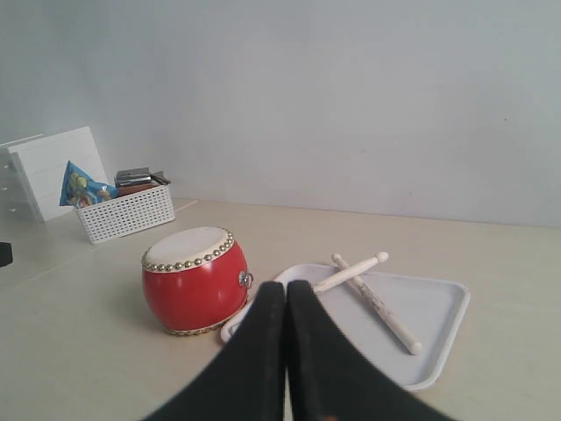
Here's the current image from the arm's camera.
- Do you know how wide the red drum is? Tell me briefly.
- Around 13 cm across.
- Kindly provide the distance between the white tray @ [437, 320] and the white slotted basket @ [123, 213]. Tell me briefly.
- 73 cm or so.
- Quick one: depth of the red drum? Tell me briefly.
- 52 cm.
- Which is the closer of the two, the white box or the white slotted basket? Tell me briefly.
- That would be the white slotted basket.
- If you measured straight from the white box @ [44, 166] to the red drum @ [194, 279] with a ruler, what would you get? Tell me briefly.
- Just about 97 cm.
